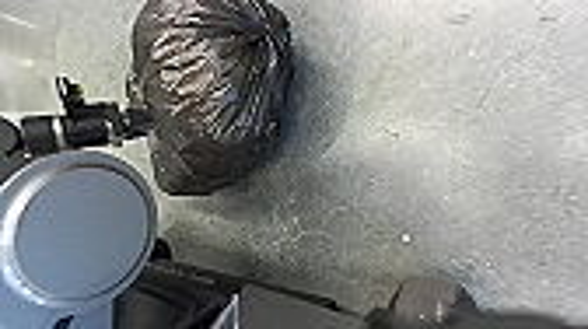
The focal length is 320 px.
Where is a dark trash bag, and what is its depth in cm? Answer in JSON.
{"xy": [215, 96], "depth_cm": 38.2}
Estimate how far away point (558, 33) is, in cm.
31.4
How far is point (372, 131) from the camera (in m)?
0.425
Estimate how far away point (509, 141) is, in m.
0.340
